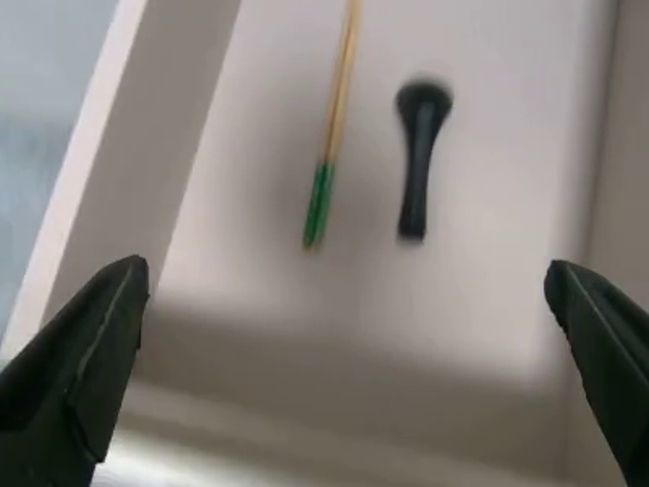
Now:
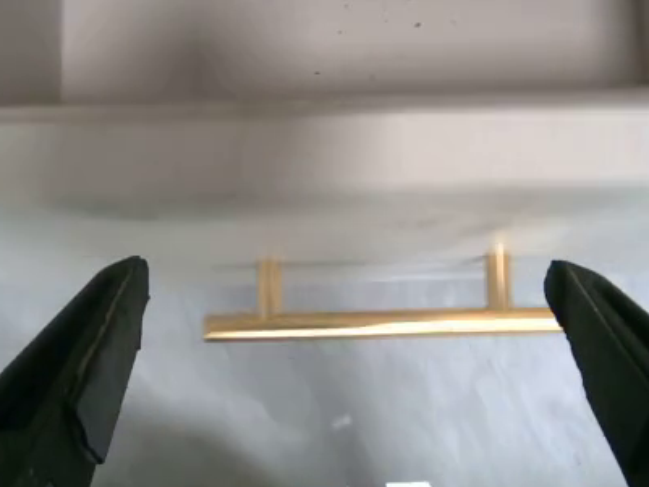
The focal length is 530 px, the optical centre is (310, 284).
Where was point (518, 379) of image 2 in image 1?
hidden
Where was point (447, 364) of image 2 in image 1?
hidden
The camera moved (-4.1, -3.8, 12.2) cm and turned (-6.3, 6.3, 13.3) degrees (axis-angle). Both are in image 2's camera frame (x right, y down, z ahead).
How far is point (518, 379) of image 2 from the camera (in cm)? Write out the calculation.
Match in image 1: hidden, so can't triangulate
Estimated depth ≈ 67.7 cm
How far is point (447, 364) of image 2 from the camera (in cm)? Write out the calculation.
Match in image 1: hidden, so can't triangulate
Estimated depth ≈ 68.0 cm
